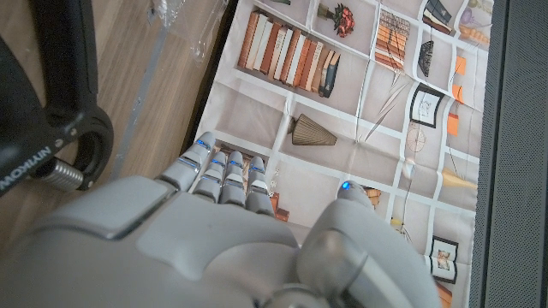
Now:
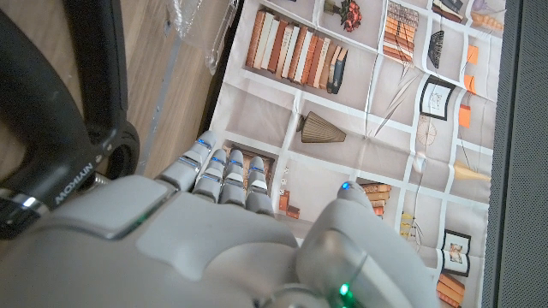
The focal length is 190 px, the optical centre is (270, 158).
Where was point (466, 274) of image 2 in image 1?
[453, 281]
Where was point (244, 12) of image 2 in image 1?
[237, 12]
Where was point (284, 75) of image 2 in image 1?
[276, 77]
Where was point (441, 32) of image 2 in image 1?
[431, 42]
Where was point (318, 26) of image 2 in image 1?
[312, 30]
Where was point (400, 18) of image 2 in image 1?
[392, 26]
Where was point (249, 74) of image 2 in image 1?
[241, 73]
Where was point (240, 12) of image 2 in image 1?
[233, 12]
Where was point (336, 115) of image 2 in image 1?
[327, 118]
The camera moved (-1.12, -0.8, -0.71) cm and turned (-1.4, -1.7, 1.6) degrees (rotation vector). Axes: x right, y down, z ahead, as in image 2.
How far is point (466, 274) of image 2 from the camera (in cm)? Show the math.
Same point in image 1: (453, 281)
Lens distortion: small, but non-square pixels can throw off triangulation
Depth by eye ≈ 53.6 cm
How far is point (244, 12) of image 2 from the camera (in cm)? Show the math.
Same point in image 1: (237, 12)
Lens distortion: small, but non-square pixels can throw off triangulation
Depth by eye ≈ 45.8 cm
